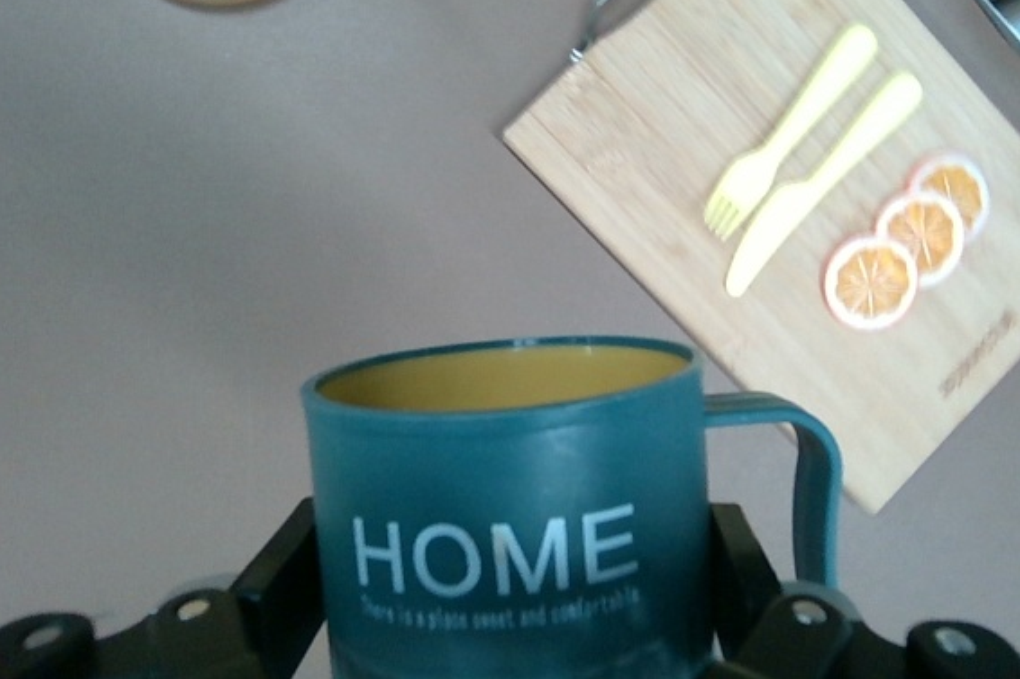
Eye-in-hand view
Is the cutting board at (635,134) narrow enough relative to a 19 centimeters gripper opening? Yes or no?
No.
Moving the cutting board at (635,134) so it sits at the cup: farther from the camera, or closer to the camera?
Closer.
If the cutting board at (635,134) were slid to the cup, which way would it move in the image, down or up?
Down.
